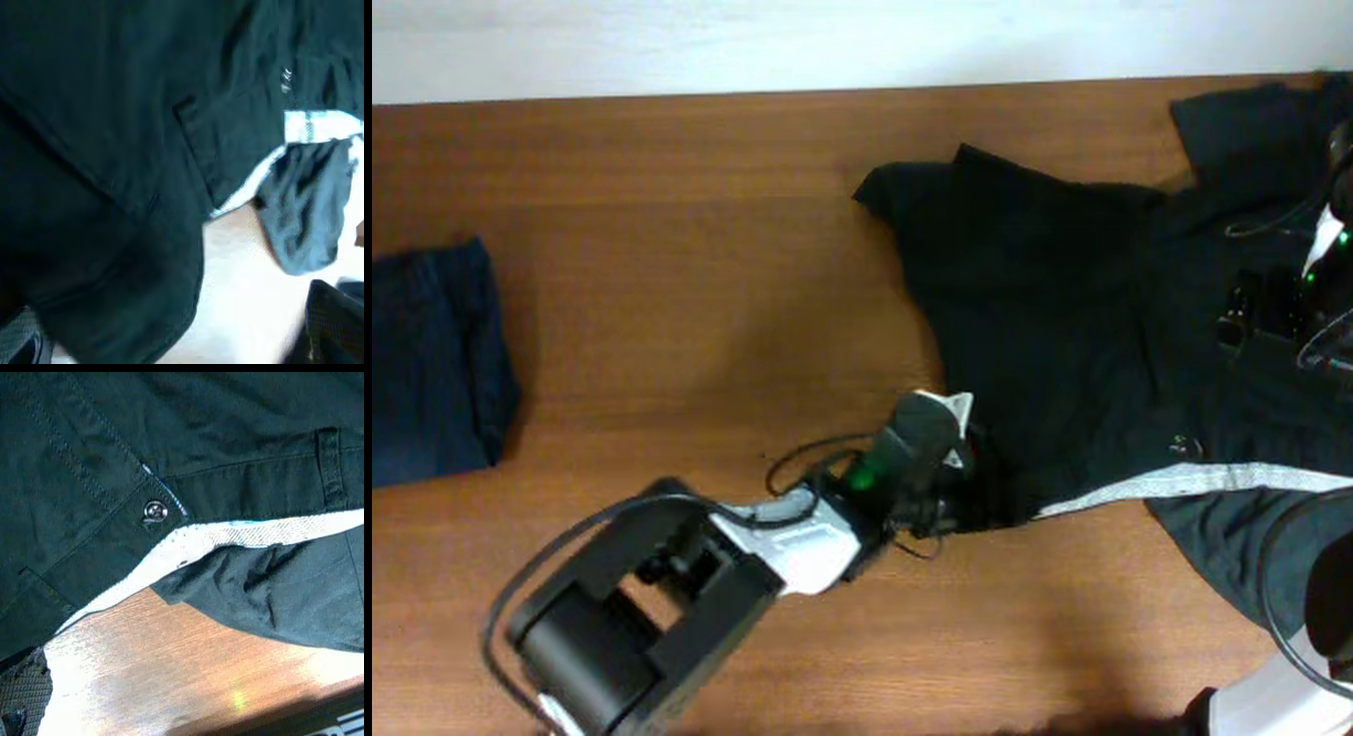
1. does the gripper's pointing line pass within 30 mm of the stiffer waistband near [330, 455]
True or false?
False.
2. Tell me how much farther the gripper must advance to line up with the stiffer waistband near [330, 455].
153 mm.
